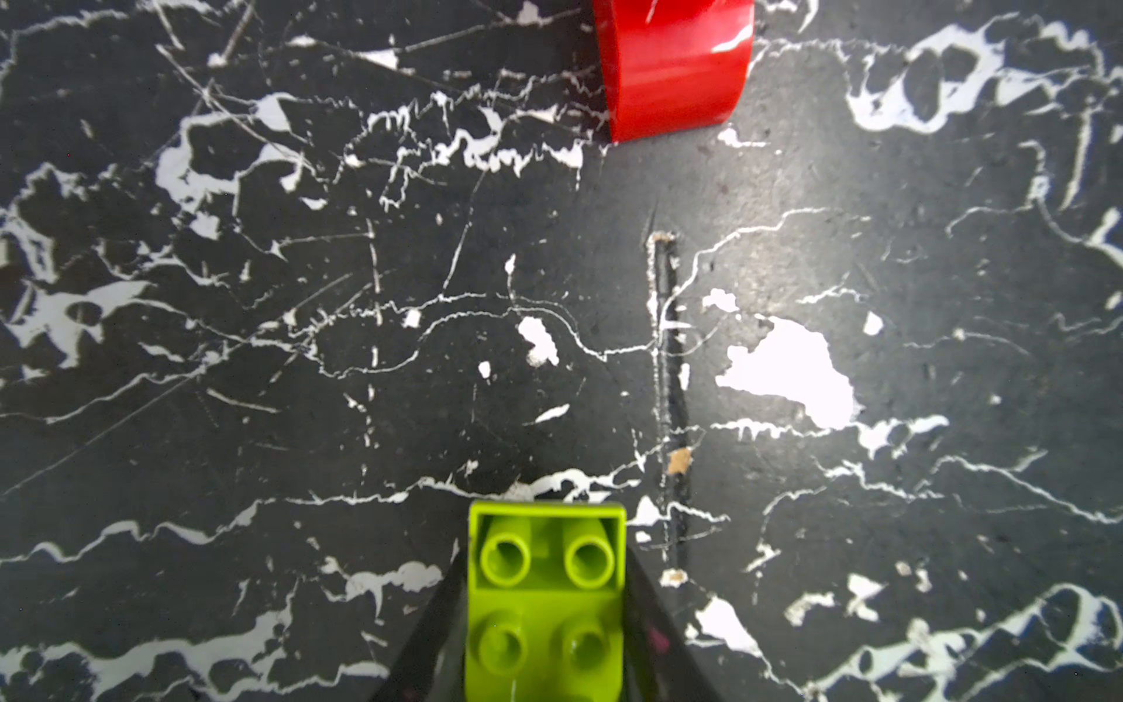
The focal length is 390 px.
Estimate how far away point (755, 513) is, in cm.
11.6
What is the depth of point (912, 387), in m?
0.113
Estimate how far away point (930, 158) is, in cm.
10.7
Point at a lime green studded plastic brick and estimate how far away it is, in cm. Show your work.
Position in the image: (547, 549)
Edge pixels: (469, 601), (622, 604)
Apparent size = sqrt((622 - 469)^2 + (604 - 601)^2) = 153 px
Real size: about 2.8 cm
Distance from the camera = focal length * real size / apparent size = 390 * 2.8 / 153 = 7.1 cm
